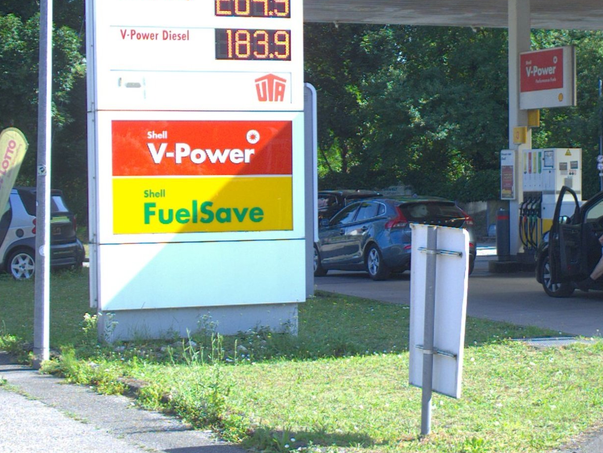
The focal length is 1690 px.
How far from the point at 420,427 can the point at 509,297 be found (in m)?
12.1

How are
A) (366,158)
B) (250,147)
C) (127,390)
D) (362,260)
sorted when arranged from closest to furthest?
(127,390) → (250,147) → (362,260) → (366,158)

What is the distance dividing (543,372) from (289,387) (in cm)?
227

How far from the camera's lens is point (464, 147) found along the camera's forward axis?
169 feet

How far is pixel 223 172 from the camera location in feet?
52.1

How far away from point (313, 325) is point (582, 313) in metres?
5.36

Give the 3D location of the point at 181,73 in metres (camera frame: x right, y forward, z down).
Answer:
(-1.11, 15.72, -1.41)

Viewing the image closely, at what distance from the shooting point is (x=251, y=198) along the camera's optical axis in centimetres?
1598

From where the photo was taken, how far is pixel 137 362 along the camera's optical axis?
48.4ft

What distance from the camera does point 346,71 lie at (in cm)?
4780

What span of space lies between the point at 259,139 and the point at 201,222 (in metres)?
0.96

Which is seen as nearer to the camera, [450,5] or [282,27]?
[282,27]

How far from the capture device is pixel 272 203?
16.0 m

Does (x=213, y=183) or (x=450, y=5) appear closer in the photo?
(x=213, y=183)

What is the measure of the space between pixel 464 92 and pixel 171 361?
108ft

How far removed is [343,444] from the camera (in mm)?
10051

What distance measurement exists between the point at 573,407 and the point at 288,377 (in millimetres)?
2651

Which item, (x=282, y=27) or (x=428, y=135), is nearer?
(x=282, y=27)

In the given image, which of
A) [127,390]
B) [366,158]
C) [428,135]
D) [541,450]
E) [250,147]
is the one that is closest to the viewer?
[541,450]

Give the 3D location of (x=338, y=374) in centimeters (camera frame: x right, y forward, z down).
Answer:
(30, 1389, 121)

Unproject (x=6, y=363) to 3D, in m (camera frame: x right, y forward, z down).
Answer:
(-2.75, 15.83, 1.26)

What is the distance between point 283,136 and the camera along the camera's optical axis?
16.1 m

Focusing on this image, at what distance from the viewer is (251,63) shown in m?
15.9
